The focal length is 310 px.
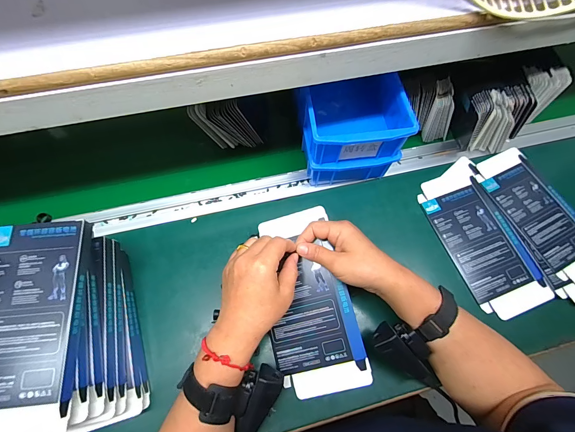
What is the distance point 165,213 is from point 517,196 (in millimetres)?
547

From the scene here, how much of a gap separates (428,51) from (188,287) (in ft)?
1.35

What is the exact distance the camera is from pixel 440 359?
1.134 ft

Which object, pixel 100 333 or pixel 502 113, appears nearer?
pixel 100 333

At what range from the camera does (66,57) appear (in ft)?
1.33

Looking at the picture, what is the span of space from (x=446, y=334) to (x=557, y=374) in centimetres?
120.8

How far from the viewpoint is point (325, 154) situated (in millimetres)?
407

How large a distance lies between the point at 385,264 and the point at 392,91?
0.24 m

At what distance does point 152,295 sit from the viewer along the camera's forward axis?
1.358 feet

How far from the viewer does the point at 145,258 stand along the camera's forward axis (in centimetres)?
42.9

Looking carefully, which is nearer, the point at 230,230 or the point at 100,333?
the point at 100,333

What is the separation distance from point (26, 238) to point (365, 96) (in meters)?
0.47

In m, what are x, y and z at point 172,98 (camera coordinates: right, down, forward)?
(-0.114, -0.117, 0.311)

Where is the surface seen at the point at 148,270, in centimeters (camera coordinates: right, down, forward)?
(-19.1, 7.4, 42.4)

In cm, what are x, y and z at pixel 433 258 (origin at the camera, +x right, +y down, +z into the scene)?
(21.9, 6.4, 45.6)

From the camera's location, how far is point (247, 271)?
0.32 metres

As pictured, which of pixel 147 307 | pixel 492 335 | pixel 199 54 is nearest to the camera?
pixel 199 54

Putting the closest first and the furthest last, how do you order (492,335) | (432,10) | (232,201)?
1. (432,10)
2. (492,335)
3. (232,201)

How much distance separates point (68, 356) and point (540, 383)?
18.83 inches

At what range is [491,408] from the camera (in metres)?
0.33

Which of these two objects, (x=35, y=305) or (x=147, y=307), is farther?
(x=147, y=307)

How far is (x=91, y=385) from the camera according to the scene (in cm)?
29.7

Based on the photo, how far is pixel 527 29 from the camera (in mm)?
337
